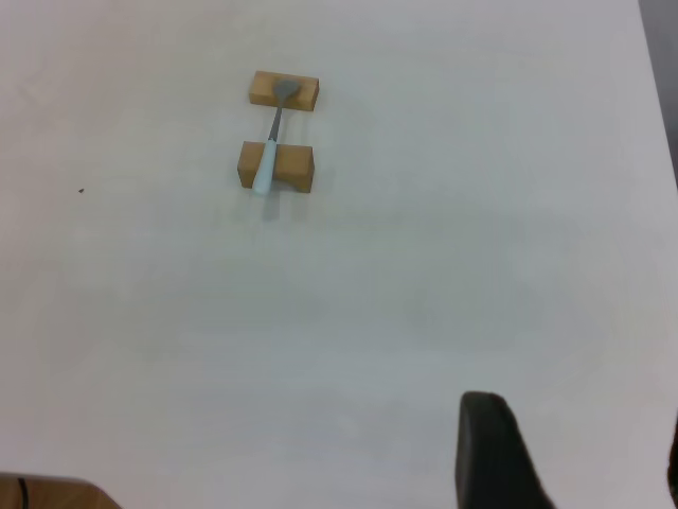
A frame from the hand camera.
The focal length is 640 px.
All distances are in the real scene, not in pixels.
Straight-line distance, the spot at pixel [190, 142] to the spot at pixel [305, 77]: 4.9 inches.
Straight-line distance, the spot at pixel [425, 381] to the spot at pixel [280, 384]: 4.2 inches.
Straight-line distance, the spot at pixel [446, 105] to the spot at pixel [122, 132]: 11.8 inches.
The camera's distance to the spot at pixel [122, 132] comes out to 23.4 inches.
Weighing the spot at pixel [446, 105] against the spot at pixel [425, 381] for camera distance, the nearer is the spot at pixel [425, 381].
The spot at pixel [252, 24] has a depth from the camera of 25.9 inches.
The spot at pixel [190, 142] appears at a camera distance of 23.1 inches.
